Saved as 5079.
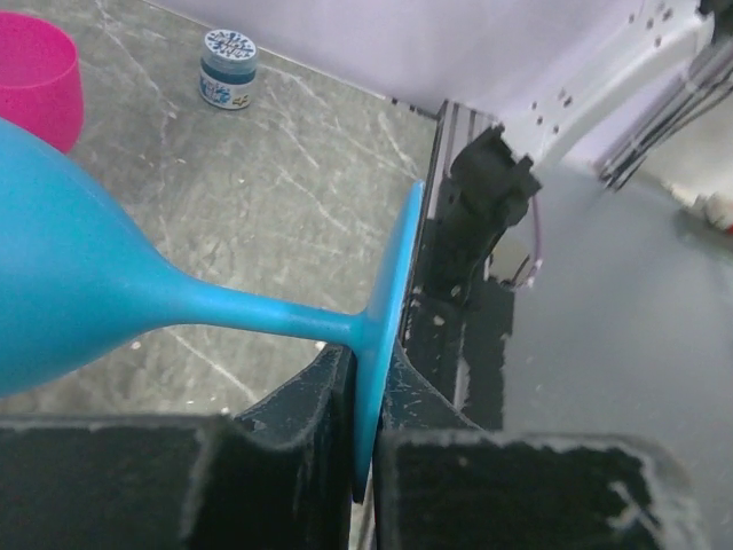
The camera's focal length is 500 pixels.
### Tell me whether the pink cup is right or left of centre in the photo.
left

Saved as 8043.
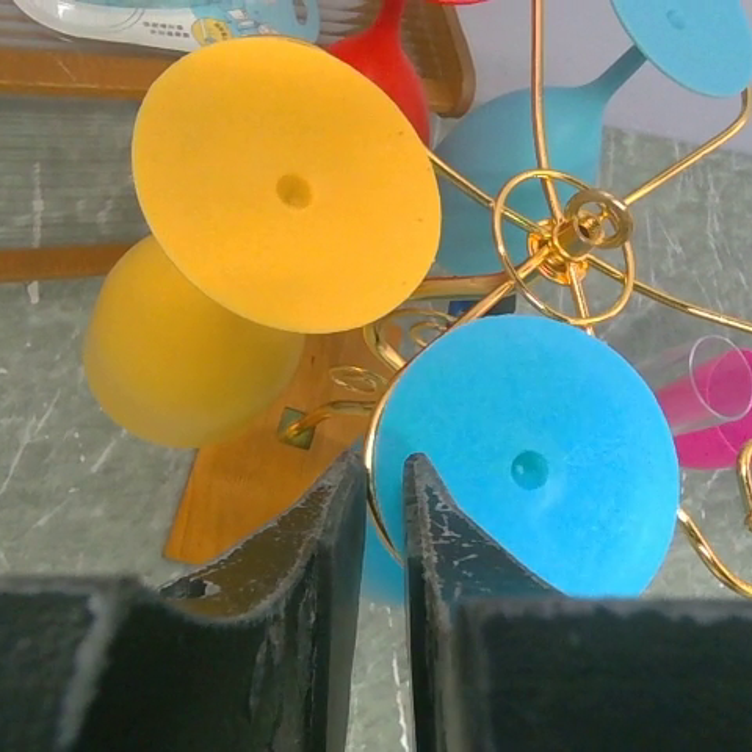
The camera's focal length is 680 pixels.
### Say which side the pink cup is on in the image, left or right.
right

